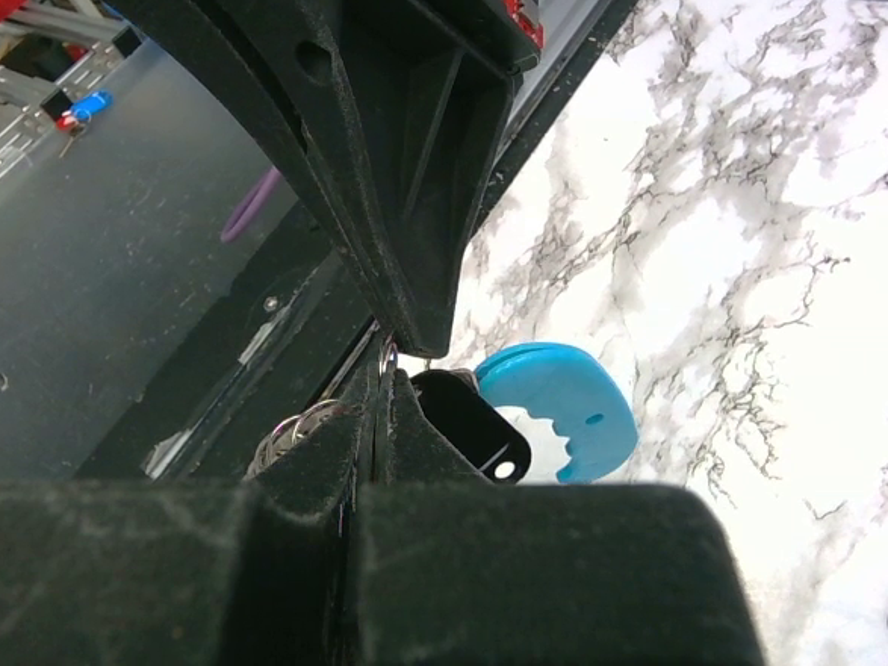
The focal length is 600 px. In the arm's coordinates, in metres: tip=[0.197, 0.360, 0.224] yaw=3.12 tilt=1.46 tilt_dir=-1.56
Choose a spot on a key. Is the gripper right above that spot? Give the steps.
Key: pixel (466, 420)
Going straight down, the gripper lands at: (489, 549)
Offset right in the picture ≈ 0.018 m (measured in the arm's xy plane; from this camera angle, the point appears left of the landing spot)
Offset up in the picture ≈ -0.006 m (measured in the arm's xy plane; from this camera angle, the point appears above the landing spot)
Picture right, in the arm's axes = (cos(yaw), sin(yaw)) = (cos(3.12), sin(3.12)) = (-1.000, 0.022)
Picture up, in the arm's axes = (-sin(yaw), cos(yaw)) = (-0.022, -1.000)
Move = offset right · picture right + offset up · picture up = 0.018 · (-1.000, 0.022) + (-0.006) · (-0.022, -1.000) = (-0.018, 0.006) m
Goal = tip + move = (0.197, 0.360) + (-0.018, 0.006) = (0.179, 0.366) m
Length of the move = √((-0.018)² + 0.006²) = 0.019 m
Lined up (within 0.02 m)? 0.019 < 0.02, so yes
